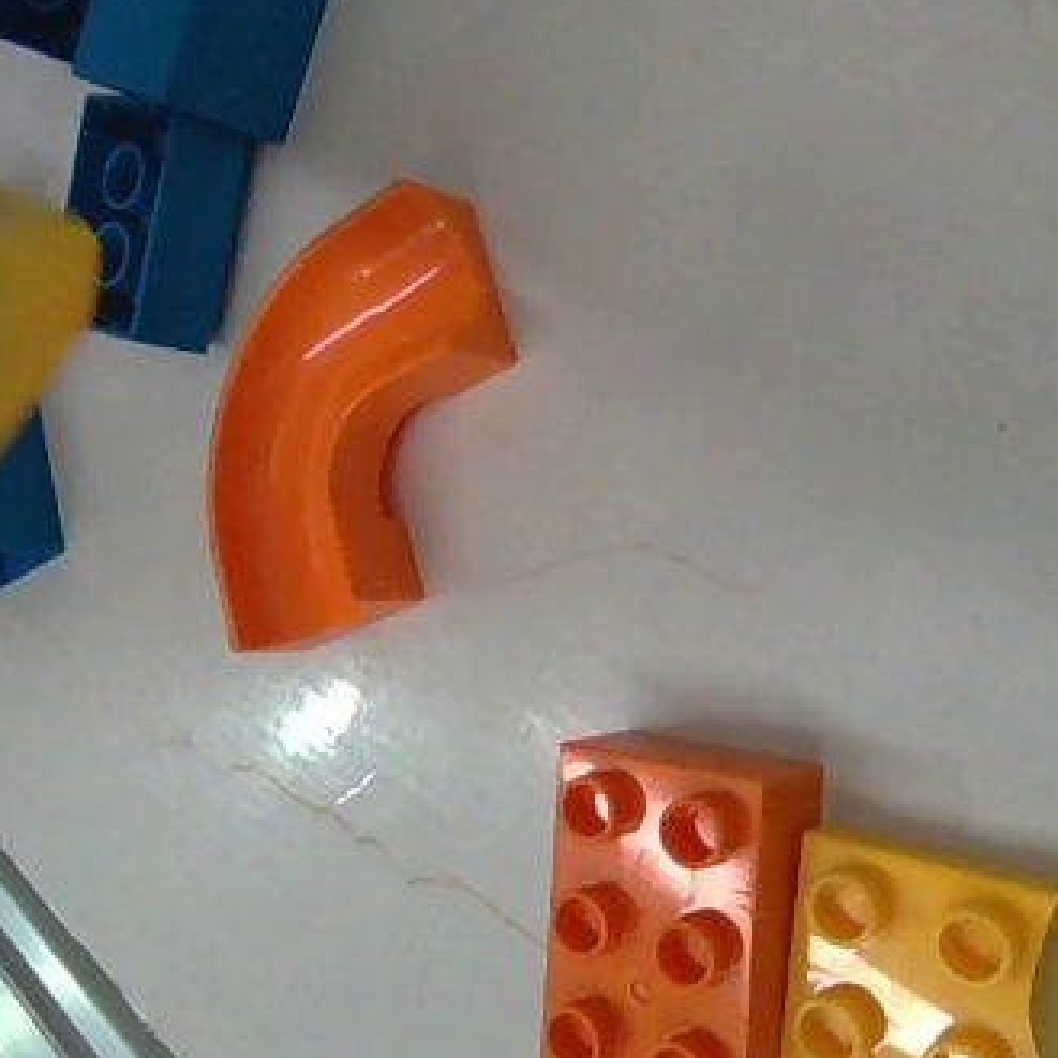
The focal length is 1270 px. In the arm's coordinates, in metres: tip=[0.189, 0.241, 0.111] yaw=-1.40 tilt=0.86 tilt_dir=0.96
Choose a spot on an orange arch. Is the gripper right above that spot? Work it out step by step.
Orange arch: pixel (323, 416)
Where the gripper would land: (884, 799)
Gap right in the image ≈ -0.089 m
Gap up in the image ≈ 0.059 m
Image right, in the arm's axes = (cos(yaw), sin(yaw)) = (cos(-1.40), sin(-1.40)) = (0.170, -0.985)
Image up, in the arm's axes = (-sin(yaw), cos(yaw)) = (0.985, 0.170)
Move = gap right × image right + gap up × image up = -0.089 × (0.170, -0.985) + 0.059 × (0.985, 0.170) = (0.043, 0.098) m
New position = tip + move = (0.189, 0.241) + (0.043, 0.098) = (0.232, 0.339) m
Distance to move = √(0.043² + 0.098²) = 0.107 m
Lined up (within 0.02 m)? 0.107 ≥ 0.02, so no
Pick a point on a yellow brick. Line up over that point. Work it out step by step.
Yellow brick: pixel (918, 979)
Where the gripper would land: (884, 799)
Gap right in the image ≈ 0.007 m
Gap up in the image ≈ -0.020 m
Image right, in the arm's axes = (cos(yaw), sin(yaw)) = (cos(-1.40), sin(-1.40)) = (0.170, -0.985)
Image up, in the arm's axes = (-sin(yaw), cos(yaw)) = (0.985, 0.170)
Move = gap right × image right + gap up × image up = 0.007 × (0.170, -0.985) + (-0.020) × (0.985, 0.170) = (-0.019, -0.010) m
New position = tip + move = (0.189, 0.241) + (-0.019, -0.010) = (0.170, 0.231) m
Distance to move = √((-0.019)² + (-0.010)²) = 0.021 m
Lined up before the move (within 0.02 m)? 0.021 ≥ 0.02, so no
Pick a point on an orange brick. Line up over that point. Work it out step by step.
Orange brick: pixel (676, 930)
Where the gripper would land: (884, 799)
Gap right in the image ≈ -0.021 m
Gap up in the image ≈ -0.018 m
Image right, in the arm's axes = (cos(yaw), sin(yaw)) = (cos(-1.40), sin(-1.40)) = (0.170, -0.985)
Image up, in the arm's axes = (-sin(yaw), cos(yaw)) = (0.985, 0.170)
Move = gap right × image right + gap up × image up = -0.021 × (0.170, -0.985) + (-0.018) × (0.985, 0.170) = (-0.021, 0.018) m
New position = tip + move = (0.189, 0.241) + (-0.021, 0.018) = (0.168, 0.259) m
Distance to move = √((-0.021)² + 0.018²) = 0.028 m
Lined up before the move (within 0.02 m)? 0.028 ≥ 0.02, so no
